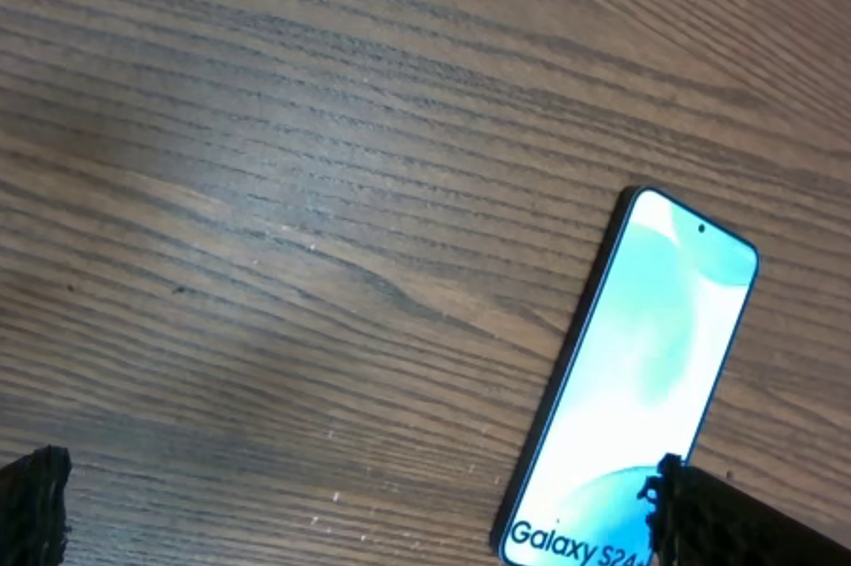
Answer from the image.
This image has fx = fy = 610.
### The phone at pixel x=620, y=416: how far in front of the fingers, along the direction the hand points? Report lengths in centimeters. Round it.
12 centimeters

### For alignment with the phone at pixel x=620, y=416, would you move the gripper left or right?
right

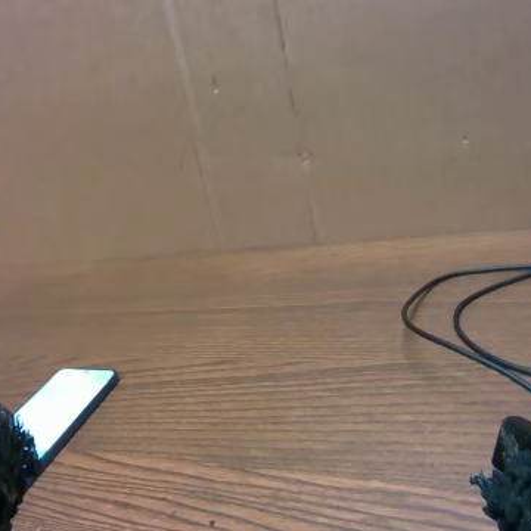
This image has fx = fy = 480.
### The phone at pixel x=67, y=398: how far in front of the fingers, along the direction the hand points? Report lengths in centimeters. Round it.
27 centimeters

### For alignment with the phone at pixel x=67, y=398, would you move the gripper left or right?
left

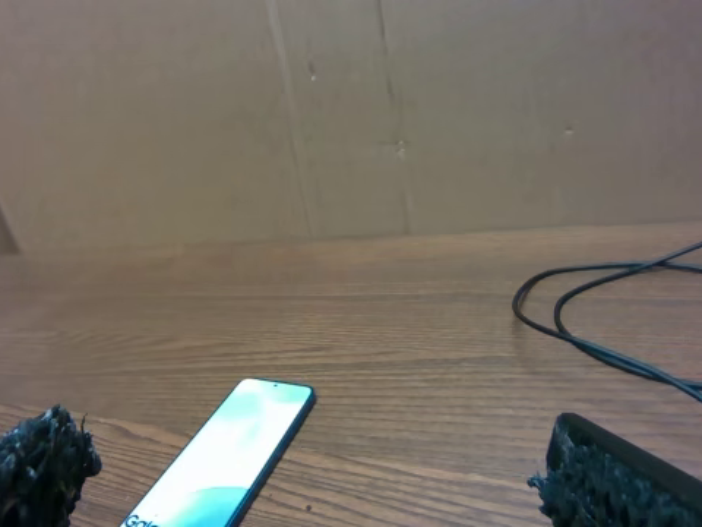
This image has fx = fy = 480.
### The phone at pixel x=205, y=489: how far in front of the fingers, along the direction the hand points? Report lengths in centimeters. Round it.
15 centimeters

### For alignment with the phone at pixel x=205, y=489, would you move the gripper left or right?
left

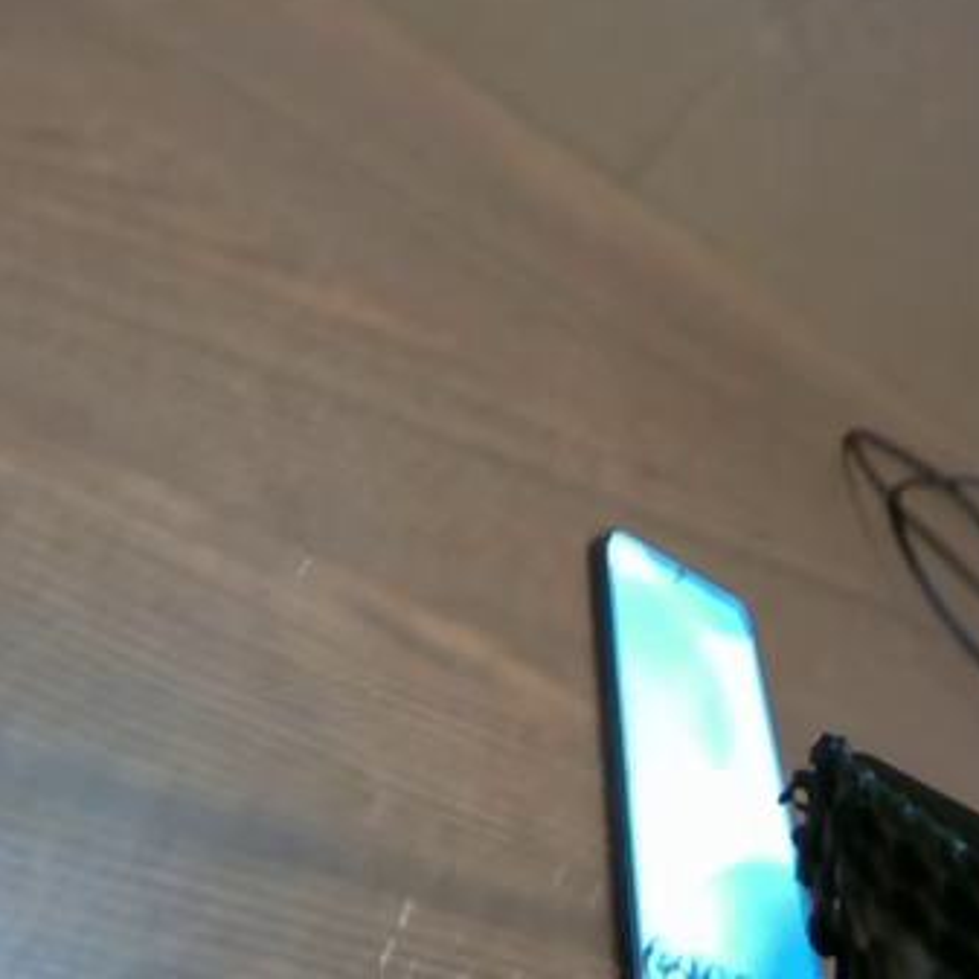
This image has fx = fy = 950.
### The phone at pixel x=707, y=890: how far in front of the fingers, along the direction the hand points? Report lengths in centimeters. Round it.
11 centimeters

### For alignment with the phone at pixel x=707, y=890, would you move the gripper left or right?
right

